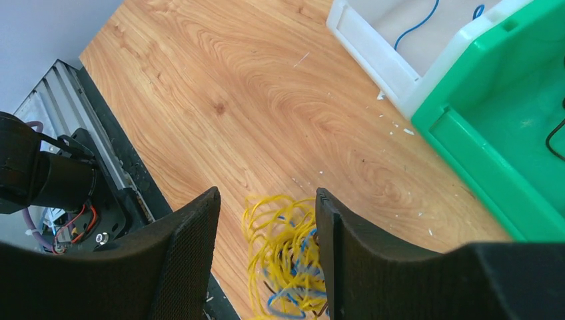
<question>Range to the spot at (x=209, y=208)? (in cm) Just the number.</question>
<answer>12.5</answer>
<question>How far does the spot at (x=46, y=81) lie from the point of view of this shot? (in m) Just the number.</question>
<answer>0.529</answer>
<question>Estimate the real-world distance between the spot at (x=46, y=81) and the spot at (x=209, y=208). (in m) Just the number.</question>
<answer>0.595</answer>
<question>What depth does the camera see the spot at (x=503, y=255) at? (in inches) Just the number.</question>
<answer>1.3</answer>
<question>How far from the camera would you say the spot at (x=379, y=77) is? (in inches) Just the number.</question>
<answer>8.6</answer>
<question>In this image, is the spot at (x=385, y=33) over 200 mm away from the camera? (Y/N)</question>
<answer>Y</answer>
